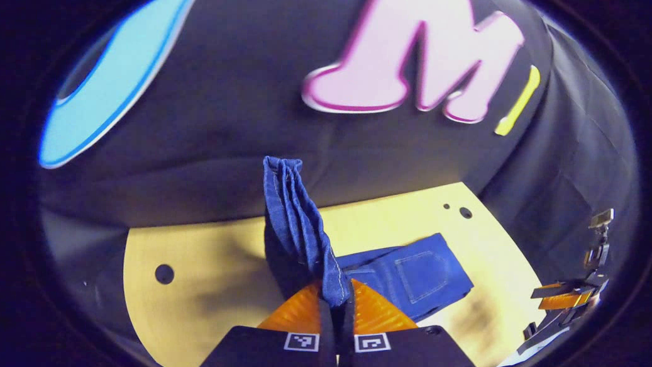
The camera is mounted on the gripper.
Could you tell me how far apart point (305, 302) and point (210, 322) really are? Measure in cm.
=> 33.6 cm
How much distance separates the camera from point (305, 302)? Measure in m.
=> 0.091 m
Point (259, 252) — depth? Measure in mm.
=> 368 mm
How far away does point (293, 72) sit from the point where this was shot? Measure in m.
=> 0.138 m
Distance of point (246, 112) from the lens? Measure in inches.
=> 6.3 in
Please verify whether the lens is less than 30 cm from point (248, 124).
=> yes
